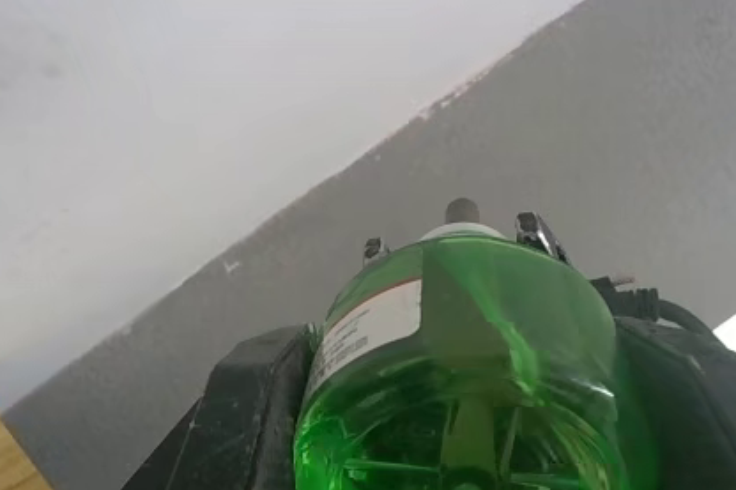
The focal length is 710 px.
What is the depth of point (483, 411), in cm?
7.4
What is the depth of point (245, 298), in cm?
71.1
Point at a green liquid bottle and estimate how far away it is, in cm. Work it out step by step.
Pixel: (476, 462)
Edge pixels: (296, 475), (625, 373)
Size in pixels = √((625 - 296)² + (475 - 373)²) = 344 px
Physical size ≈ 3.9 cm
Depth = focal length · physical size / size in pixels = 710 · 3.9 / 344 = 8.0 cm
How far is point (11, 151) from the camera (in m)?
0.267
